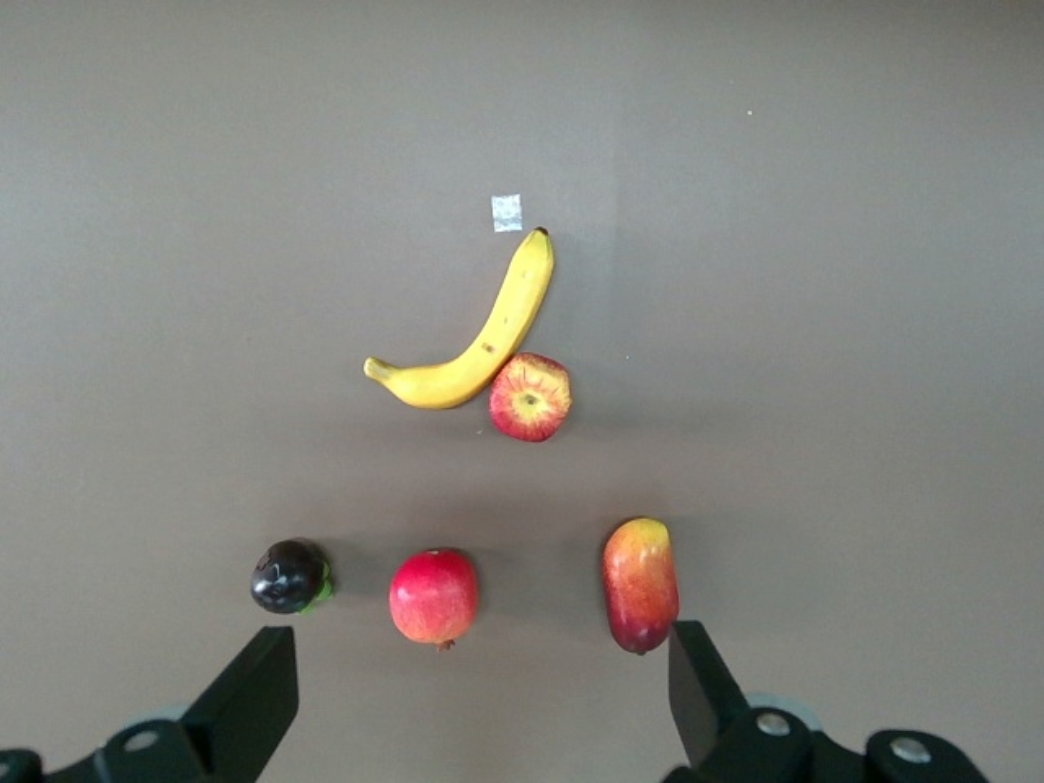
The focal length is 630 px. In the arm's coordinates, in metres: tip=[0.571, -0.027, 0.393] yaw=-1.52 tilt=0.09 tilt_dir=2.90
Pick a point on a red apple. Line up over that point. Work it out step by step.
Red apple: at (530, 398)
Going straight down, the gripper lands at: (525, 402)
Gap right in the image ~ 0.004 m
Gap up in the image ~ 0.003 m
Image right, in the arm's axes = (cos(yaw), sin(yaw)) = (cos(-1.52), sin(-1.52)) = (0.051, -0.999)
Image up, in the arm's axes = (-sin(yaw), cos(yaw)) = (0.999, 0.051)
Move = gap right * image right + gap up * image up = 0.004 * (0.051, -0.999) + 0.003 * (0.999, 0.051) = (0.003, -0.004) m
New position = tip + move = (0.571, -0.027) + (0.003, -0.004) = (0.574, -0.031) m
Length of the move = sqrt(0.003**2 + (-0.004)**2) = 0.005 m
Already lined up (within 0.02 m)? 0.005 < 0.02, so yes
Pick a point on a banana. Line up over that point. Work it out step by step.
Banana: at (447, 384)
Going straight down, the gripper lands at: (525, 402)
Gap right in the image ~ -0.065 m
Gap up in the image ~ 0.011 m
Image right, in the arm's axes = (cos(yaw), sin(yaw)) = (cos(-1.52), sin(-1.52)) = (0.051, -0.999)
Image up, in the arm's axes = (-sin(yaw), cos(yaw)) = (0.999, 0.051)
Move = gap right * image right + gap up * image up = -0.065 * (0.051, -0.999) + 0.011 * (0.999, 0.051) = (0.008, 0.065) m
New position = tip + move = (0.571, -0.027) + (0.008, 0.065) = (0.579, 0.038) m
Length of the move = sqrt(0.008**2 + 0.065**2) = 0.065 m
Already lined up (within 0.02 m)? 0.065 >= 0.02, so no
